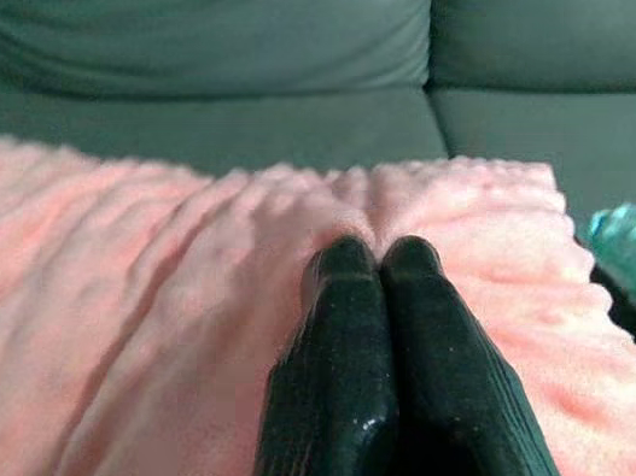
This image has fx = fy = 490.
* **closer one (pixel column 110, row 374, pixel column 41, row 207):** Pixel column 110, row 374.
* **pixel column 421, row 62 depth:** 0.549 m.
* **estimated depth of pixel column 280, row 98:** 0.517 m.
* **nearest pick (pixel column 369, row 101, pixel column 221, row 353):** Pixel column 221, row 353.
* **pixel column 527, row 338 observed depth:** 0.115 m.
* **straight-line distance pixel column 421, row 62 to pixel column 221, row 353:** 0.515 m.
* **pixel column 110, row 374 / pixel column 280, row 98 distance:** 0.439 m.
